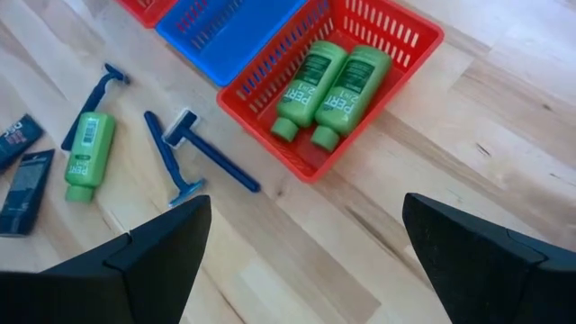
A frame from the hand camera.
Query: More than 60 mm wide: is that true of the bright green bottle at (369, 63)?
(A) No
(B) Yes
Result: A
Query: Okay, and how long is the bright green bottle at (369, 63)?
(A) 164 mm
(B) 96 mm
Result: B
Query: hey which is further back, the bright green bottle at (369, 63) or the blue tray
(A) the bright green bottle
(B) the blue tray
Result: B
